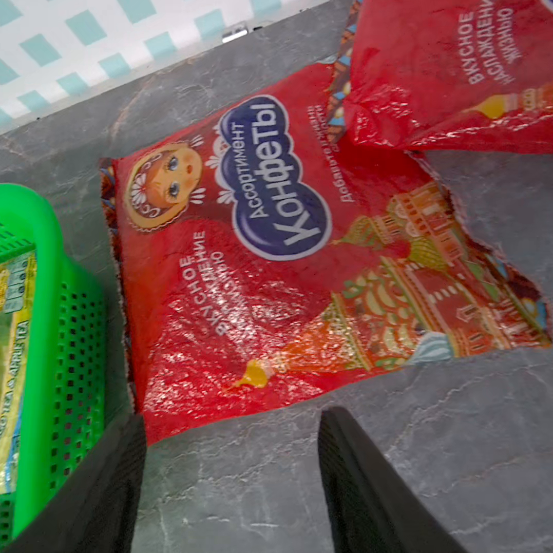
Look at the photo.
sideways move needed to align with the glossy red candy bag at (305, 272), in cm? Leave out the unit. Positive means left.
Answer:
-4.1
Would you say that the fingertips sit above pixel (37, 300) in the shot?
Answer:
no
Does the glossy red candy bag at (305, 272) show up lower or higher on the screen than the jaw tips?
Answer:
higher
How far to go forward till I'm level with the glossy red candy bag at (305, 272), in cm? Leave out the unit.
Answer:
10.9
